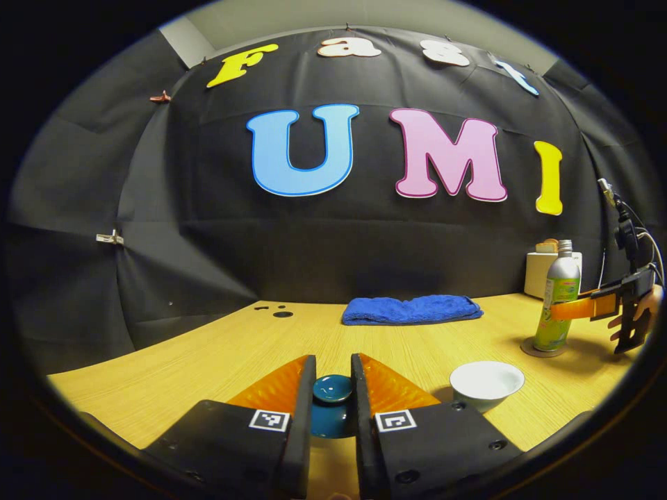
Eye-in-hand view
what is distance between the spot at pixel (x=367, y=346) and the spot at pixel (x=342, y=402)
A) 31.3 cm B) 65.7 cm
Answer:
A
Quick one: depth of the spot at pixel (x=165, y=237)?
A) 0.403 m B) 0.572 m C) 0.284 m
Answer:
B
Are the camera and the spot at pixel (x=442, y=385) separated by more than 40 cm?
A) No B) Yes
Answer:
A
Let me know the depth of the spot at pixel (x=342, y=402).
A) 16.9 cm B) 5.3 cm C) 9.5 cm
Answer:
C
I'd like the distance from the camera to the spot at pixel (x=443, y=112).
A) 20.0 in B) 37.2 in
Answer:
A
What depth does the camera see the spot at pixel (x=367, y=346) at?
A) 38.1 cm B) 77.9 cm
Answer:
A
